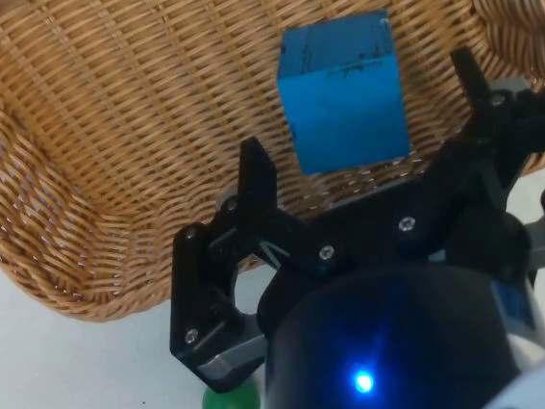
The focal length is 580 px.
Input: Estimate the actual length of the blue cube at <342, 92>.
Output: 7.0 cm
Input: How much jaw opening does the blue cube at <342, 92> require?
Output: 4.8 cm
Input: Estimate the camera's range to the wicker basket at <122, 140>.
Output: 31.9 cm
